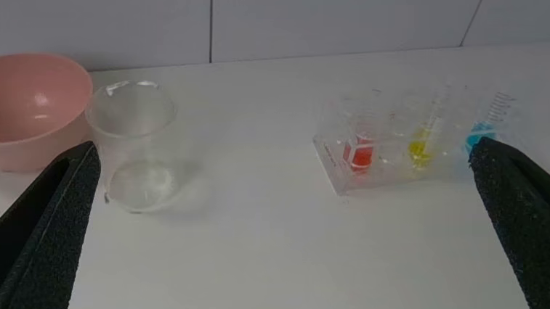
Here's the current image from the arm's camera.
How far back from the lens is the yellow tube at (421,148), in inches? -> approx. 21.4 inches
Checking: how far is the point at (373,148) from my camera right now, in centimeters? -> approx. 49.9 centimeters
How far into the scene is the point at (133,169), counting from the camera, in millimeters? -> approx. 473 millimeters
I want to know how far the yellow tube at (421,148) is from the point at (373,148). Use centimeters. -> approx. 7.7 centimeters
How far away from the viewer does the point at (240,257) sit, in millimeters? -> approx. 426 millimeters
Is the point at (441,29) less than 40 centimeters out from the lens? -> no
